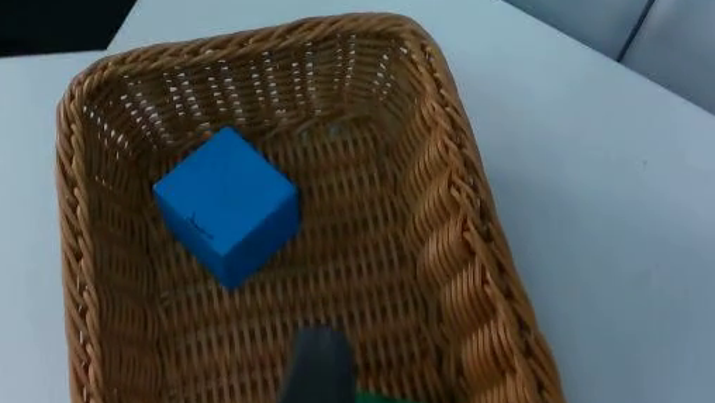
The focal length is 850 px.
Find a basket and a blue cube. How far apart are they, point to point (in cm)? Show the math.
Basket: pixel (397, 261), depth ~ 43.3 cm
Blue cube: pixel (228, 205), depth ~ 39.6 cm
Offset in the image plane ~ 8.9 cm
Depth offset = 43.3 - 39.6 = 3.7 cm
Distance = sqrt(offset in the image plane**2 + depth offset**2) = sqrt(8.9**2 + 3.7**2) = 9.6 cm
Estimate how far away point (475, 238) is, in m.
0.381
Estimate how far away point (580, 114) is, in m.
0.477
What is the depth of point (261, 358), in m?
0.414
